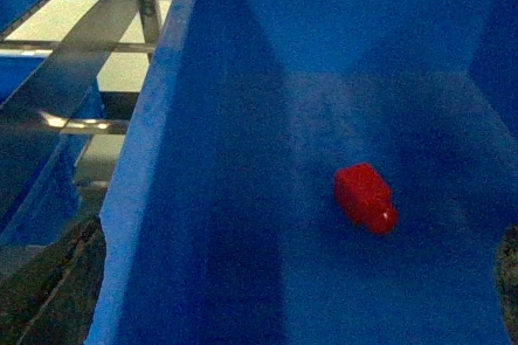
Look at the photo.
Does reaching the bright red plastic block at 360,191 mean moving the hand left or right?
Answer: right
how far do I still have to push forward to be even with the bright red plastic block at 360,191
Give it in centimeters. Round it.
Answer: 23 centimeters
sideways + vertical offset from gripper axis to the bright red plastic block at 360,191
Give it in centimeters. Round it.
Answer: right: 7 centimeters; down: 16 centimeters
